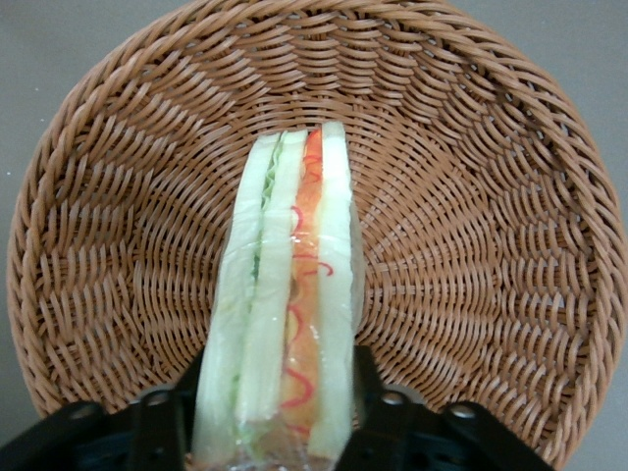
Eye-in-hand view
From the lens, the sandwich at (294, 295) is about 12.0 cm away.
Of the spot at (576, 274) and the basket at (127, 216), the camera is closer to the spot at (576, 274).
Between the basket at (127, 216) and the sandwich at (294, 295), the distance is 14.2 cm.
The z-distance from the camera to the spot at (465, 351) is 22.3 cm.
